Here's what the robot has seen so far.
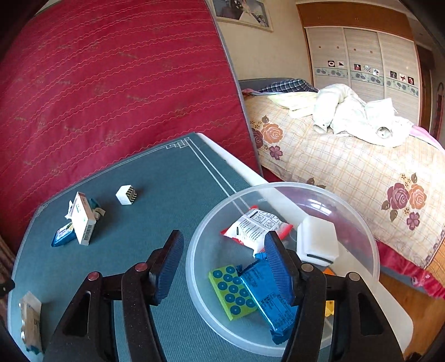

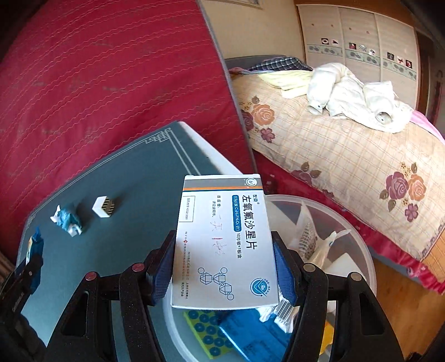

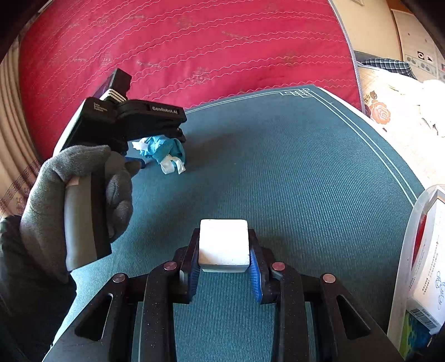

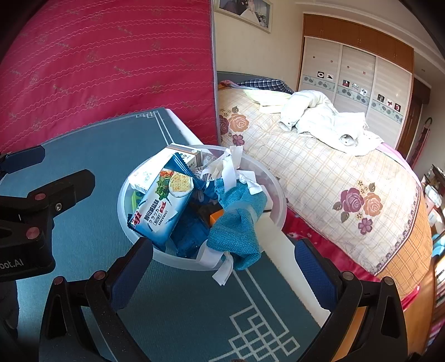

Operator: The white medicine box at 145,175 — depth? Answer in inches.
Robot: 8.5 in.
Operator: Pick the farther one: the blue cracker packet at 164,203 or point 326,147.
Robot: Point 326,147.
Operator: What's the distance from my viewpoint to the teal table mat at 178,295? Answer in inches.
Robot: 5.9 in.
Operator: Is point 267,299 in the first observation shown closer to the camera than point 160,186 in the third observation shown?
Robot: Yes.
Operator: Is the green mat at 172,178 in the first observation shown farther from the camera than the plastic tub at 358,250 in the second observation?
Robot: Yes.
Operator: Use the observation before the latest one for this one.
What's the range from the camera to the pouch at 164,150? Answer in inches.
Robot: 8.3 in.
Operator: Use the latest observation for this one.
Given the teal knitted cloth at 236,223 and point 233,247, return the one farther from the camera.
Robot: The teal knitted cloth at 236,223.
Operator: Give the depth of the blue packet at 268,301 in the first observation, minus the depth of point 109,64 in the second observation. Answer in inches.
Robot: -11.1 in.
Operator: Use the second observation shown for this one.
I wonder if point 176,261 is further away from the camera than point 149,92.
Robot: No.
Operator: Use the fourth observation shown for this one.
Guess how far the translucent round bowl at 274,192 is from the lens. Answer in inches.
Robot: 9.5 in.
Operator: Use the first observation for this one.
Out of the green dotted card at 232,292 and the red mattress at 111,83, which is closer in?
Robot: The green dotted card.
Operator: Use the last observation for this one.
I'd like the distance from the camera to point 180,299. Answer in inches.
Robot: 5.8 in.
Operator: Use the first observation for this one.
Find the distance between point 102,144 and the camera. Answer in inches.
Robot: 22.2 in.
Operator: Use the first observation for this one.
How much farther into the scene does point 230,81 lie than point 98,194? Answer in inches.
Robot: 13.2 in.
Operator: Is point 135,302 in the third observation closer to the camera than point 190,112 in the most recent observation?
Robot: Yes.
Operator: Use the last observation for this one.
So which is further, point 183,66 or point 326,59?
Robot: Point 326,59.
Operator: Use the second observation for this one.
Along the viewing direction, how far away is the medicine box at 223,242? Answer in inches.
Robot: 4.1 in.
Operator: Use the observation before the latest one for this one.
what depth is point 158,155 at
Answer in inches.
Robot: 8.3 in.
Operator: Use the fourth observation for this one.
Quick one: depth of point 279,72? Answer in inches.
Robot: 89.3 in.
